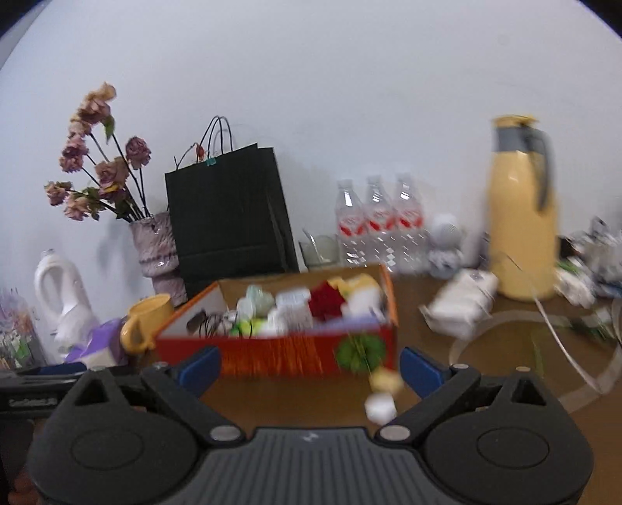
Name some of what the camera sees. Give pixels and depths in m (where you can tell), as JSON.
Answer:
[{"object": "clear ring", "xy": [544, 350]}, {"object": "white packet", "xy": [463, 307], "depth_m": 0.366}]

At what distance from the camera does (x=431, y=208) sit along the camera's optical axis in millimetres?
595

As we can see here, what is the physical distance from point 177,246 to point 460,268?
0.638m

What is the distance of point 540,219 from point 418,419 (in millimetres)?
462

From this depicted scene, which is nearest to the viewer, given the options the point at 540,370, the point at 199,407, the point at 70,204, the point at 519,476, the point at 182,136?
the point at 519,476

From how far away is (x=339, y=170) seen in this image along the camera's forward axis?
60.4 cm

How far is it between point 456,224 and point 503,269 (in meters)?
0.152

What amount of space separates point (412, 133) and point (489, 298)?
0.387 meters

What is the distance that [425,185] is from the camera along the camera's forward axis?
580mm

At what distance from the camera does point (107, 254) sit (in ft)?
2.643

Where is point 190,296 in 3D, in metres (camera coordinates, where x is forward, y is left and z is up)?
(0.644, 0.288, -0.040)

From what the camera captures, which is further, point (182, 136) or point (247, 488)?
point (182, 136)

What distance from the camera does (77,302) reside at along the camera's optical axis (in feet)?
1.481

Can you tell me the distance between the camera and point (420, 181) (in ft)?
1.901

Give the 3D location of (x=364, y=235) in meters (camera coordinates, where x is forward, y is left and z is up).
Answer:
(0.591, -0.108, 0.093)

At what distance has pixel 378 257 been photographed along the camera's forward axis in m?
0.614

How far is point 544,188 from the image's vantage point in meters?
0.310

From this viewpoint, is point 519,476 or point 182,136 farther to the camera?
point 182,136
